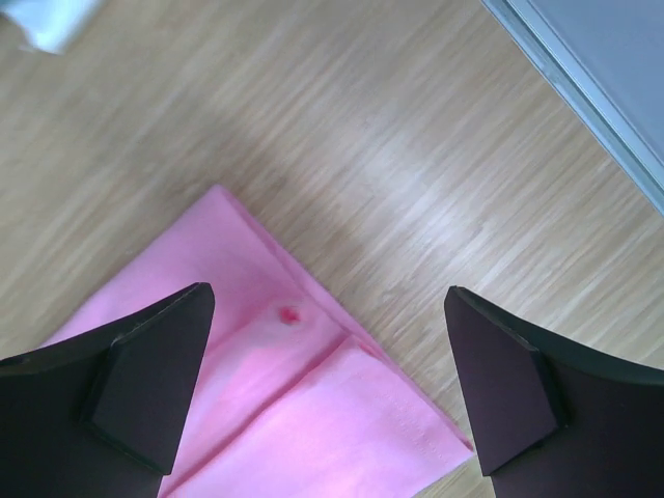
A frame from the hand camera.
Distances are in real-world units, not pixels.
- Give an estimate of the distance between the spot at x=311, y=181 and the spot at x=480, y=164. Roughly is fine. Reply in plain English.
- Around 10 cm, point to point.
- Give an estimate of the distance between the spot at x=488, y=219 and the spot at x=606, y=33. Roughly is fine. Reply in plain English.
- Around 11 cm, point to point.
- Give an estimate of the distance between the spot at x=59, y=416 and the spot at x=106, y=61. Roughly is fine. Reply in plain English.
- Around 20 cm, point to point.
